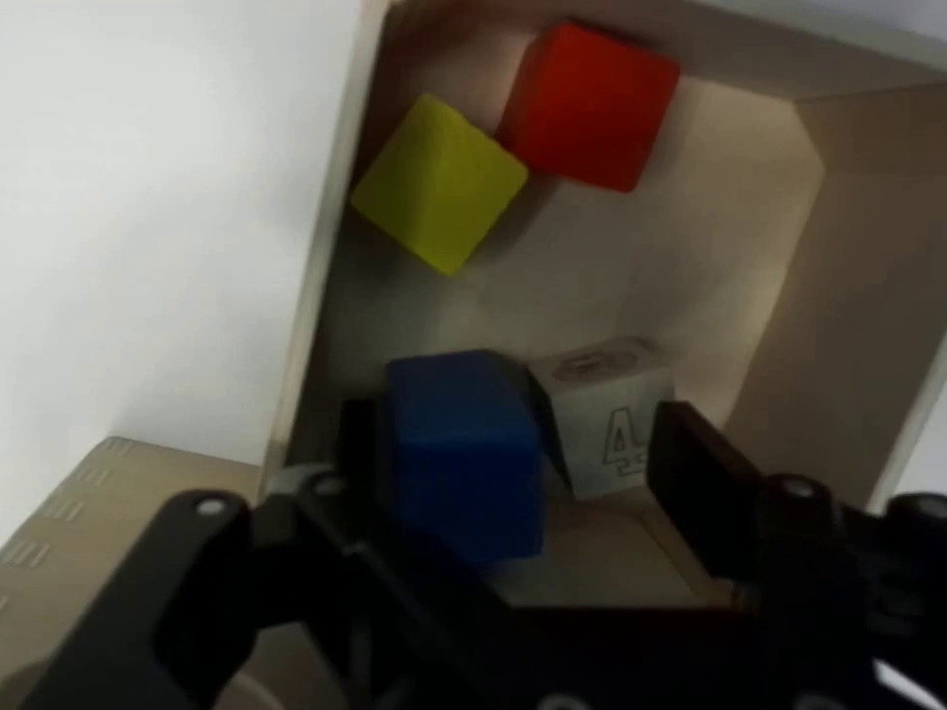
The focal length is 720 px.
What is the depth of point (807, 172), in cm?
19.4
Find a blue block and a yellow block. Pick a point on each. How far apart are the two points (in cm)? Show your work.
Blue block: at (468, 463), depth ~ 15.3 cm
Yellow block: at (442, 185), depth ~ 16.2 cm
Gap in the image plane ~ 6.1 cm
Depth gap = 16.2 - 15.3 = 0.9 cm
Distance = sqrt(gap in the image plane**2 + depth gap**2) = sqrt(6.1**2 + 0.9**2) = 6.2 cm
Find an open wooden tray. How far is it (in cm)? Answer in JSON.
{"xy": [917, 248], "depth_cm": 15.7}
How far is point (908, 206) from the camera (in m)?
0.162
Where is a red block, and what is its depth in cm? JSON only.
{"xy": [606, 109], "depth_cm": 15.9}
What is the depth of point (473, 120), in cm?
18.6
